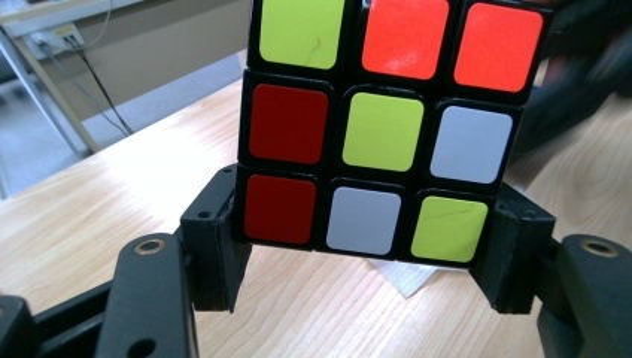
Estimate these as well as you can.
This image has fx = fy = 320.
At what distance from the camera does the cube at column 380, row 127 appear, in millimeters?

74

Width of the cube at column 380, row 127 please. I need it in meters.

0.017

